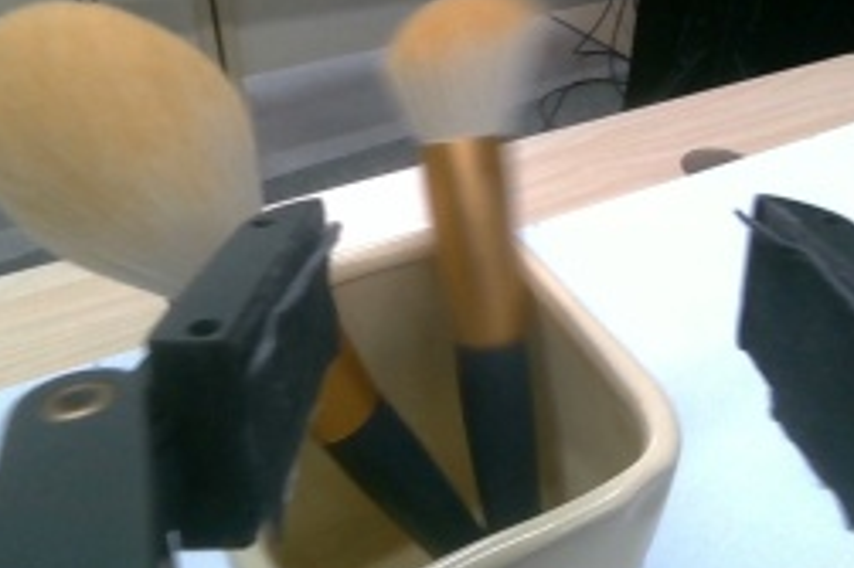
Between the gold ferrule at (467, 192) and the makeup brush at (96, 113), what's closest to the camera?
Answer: the makeup brush
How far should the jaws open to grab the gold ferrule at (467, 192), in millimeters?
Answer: 16 mm
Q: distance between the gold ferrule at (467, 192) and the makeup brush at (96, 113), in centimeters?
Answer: 8 cm
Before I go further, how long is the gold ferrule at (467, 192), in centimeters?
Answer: 4 cm
